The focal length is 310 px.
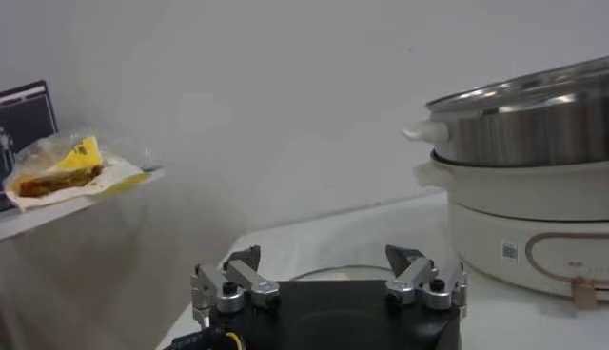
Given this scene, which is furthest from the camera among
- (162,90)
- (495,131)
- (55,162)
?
(162,90)

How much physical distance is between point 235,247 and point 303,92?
15.07 inches

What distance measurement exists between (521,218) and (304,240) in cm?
41.1

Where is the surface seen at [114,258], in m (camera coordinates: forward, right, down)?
(0.860, -0.535, 0.222)

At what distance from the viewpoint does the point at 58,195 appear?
0.456m

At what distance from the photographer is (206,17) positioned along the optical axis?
689 millimetres

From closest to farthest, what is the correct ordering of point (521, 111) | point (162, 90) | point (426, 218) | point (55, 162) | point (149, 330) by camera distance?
point (521, 111), point (55, 162), point (426, 218), point (162, 90), point (149, 330)

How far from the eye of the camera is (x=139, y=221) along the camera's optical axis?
0.825 metres

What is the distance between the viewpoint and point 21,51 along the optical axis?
74.5 cm

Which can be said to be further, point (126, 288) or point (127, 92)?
point (126, 288)

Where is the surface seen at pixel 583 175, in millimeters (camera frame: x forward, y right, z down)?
(276, 247, -2)

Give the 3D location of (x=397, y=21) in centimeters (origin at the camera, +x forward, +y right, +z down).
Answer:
(65.3, 18.9, -32.9)

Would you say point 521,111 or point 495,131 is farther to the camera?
point 495,131

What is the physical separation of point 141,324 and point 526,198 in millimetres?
1004

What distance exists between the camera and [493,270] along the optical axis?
0.364 meters

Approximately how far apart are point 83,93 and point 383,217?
0.772 m

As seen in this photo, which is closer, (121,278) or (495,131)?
(495,131)

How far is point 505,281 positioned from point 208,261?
0.689 m

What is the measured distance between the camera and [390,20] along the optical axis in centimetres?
65.4

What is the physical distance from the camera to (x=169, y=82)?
2.400ft

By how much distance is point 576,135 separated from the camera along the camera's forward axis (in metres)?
0.271

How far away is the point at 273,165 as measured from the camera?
29.58 inches

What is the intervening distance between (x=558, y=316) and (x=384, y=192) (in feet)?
1.480
